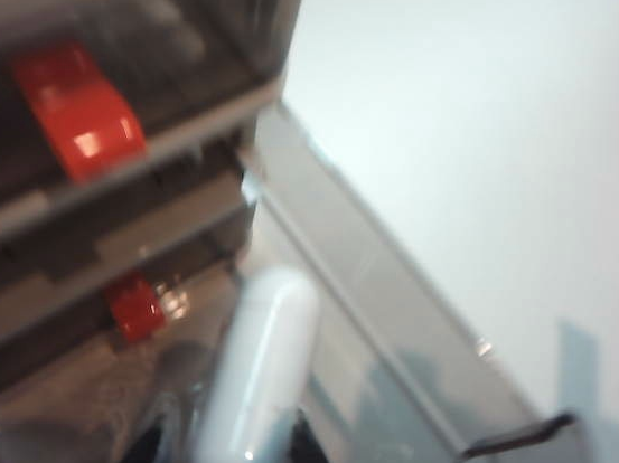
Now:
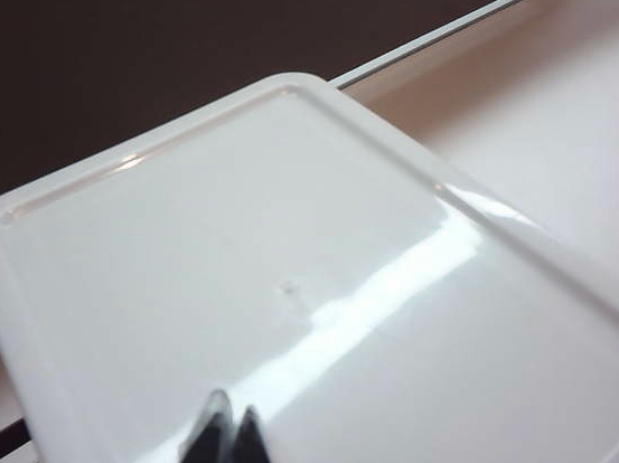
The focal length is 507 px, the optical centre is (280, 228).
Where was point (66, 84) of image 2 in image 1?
out of view
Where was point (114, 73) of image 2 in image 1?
out of view
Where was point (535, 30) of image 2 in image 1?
out of view
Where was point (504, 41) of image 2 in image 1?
out of view
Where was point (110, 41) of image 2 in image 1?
out of view
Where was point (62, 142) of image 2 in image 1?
out of view
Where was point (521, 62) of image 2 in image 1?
out of view
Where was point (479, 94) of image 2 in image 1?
out of view
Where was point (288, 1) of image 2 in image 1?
out of view
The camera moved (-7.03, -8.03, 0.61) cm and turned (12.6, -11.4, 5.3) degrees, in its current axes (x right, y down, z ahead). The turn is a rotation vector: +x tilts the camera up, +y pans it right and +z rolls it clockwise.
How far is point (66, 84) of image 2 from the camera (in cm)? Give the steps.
Same point in image 1: out of view, so can't triangulate
Depth by eye ≈ 28.2 cm
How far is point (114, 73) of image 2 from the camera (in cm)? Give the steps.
Same point in image 1: out of view, so can't triangulate
Depth by eye ≈ 29.4 cm
